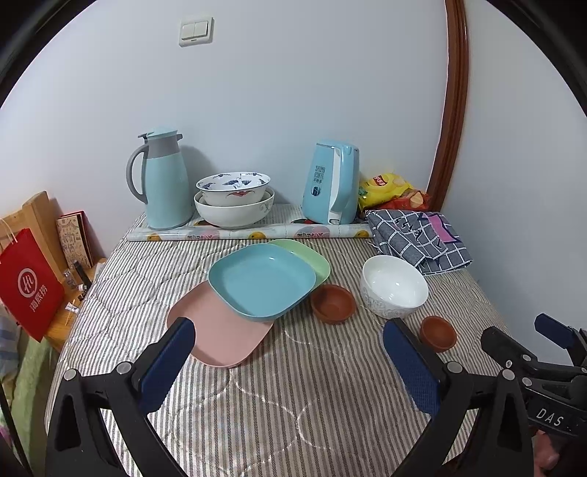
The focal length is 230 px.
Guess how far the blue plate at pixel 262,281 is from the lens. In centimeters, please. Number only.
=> 35.1
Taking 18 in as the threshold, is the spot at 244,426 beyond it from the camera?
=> no
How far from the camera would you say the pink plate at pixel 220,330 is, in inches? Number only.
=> 12.0
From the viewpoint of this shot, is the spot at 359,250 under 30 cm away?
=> no
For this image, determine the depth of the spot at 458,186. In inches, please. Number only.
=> 23.0
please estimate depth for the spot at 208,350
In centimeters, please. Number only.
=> 27.9
